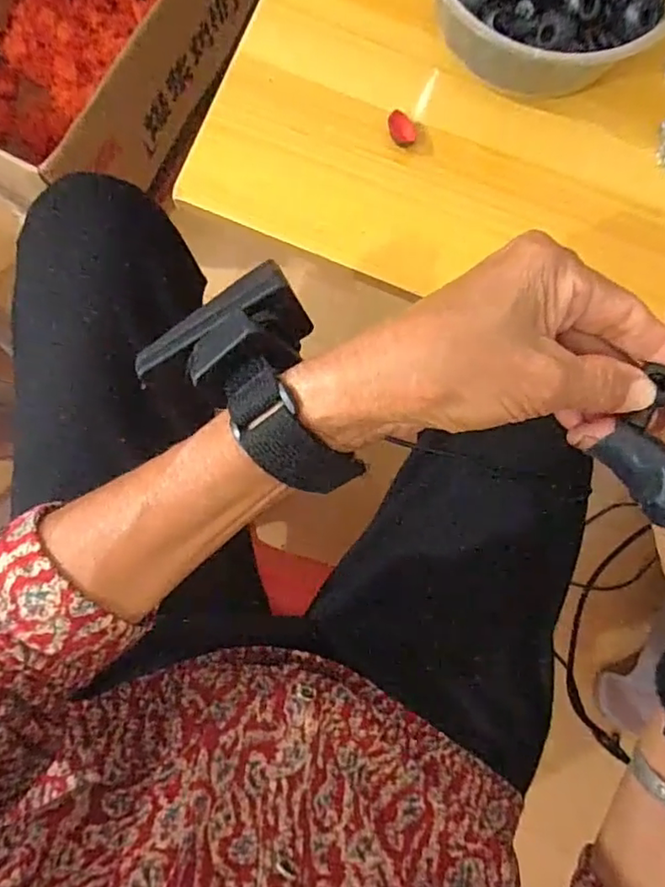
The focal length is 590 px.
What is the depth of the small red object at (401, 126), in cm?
33.1
